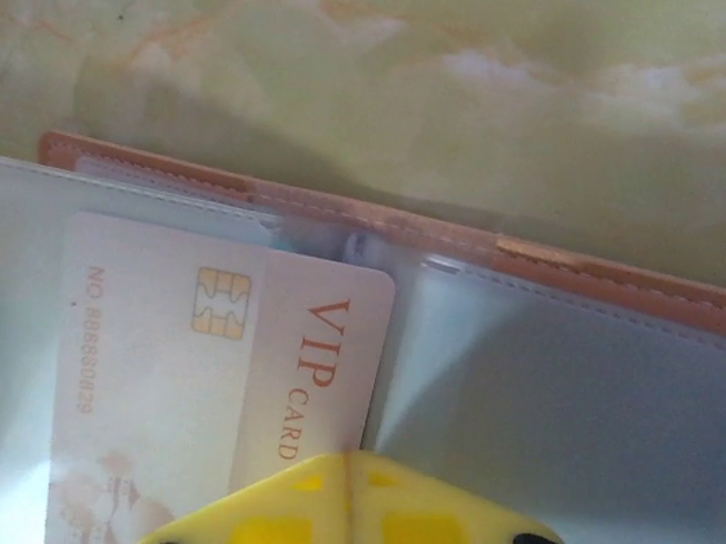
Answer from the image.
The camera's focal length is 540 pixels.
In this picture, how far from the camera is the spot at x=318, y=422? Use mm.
94 millimeters

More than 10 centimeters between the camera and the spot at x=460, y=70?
No

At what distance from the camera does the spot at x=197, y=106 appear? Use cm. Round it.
11 centimeters

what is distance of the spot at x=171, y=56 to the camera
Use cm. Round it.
11 centimeters

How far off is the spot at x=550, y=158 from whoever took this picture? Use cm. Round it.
8 centimeters

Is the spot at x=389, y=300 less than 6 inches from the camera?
Yes

